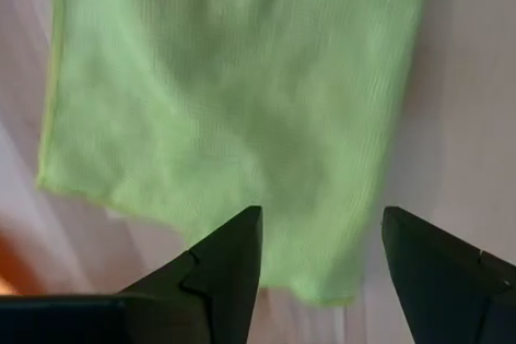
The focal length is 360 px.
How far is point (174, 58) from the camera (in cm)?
16.0
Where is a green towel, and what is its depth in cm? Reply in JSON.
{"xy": [230, 68], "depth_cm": 16.0}
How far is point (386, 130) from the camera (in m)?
0.164
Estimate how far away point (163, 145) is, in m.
0.180
